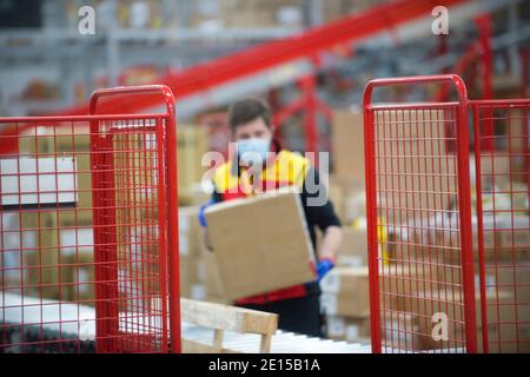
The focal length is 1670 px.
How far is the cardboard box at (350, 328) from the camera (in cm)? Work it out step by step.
Endpoints: (325, 327), (369, 330)
Real span ≈ 27.5 cm
Apparent span = √((369 - 325)² + (330 - 327)²) = 44 px
Depth = focal length · real span / apparent span = 1670 · 27.5 / 44 = 1043.8 cm
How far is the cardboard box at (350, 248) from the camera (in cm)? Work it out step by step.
Endpoints: (352, 226), (352, 265)
Real span ≈ 27.3 cm
Apparent span = 265 - 226 = 39 px
Depth = focal length · real span / apparent span = 1670 · 27.3 / 39 = 1169.0 cm
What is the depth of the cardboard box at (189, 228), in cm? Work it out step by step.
Endpoints: (189, 206), (190, 255)
Real span ≈ 37.4 cm
Apparent span = √((190 - 189)² + (255 - 206)²) = 49 px
Depth = focal length · real span / apparent span = 1670 · 37.4 / 49 = 1274.7 cm
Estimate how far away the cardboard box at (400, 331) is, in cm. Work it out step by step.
Endpoints: (381, 330), (419, 331)
Real span ≈ 21.1 cm
Apparent span = √((419 - 381)² + (331 - 330)²) = 38 px
Depth = focal length · real span / apparent span = 1670 · 21.1 / 38 = 927.3 cm
